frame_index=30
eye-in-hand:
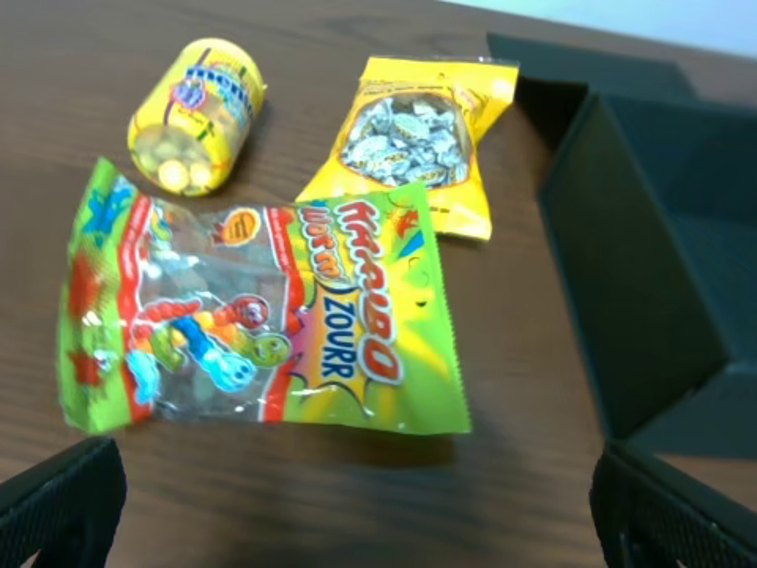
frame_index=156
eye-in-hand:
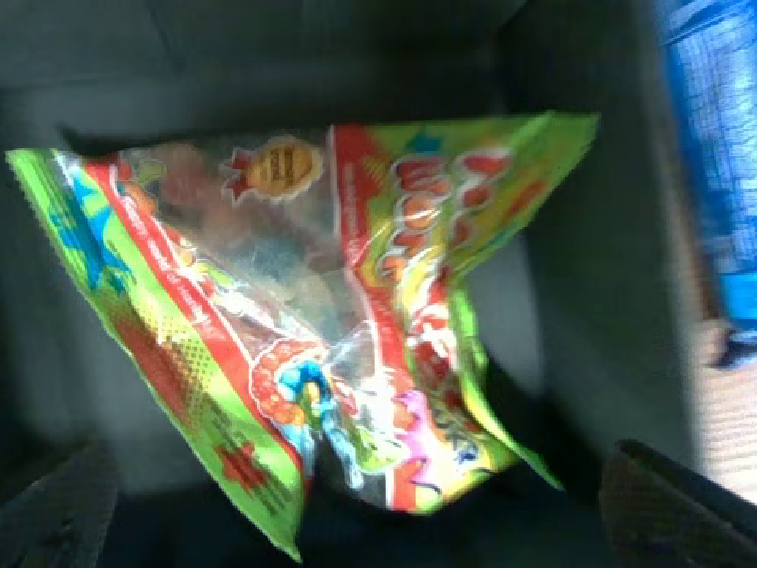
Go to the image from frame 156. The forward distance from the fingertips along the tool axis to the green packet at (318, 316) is 68 mm.
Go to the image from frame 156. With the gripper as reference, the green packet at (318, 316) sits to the left.
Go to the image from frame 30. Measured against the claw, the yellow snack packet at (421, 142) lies right.
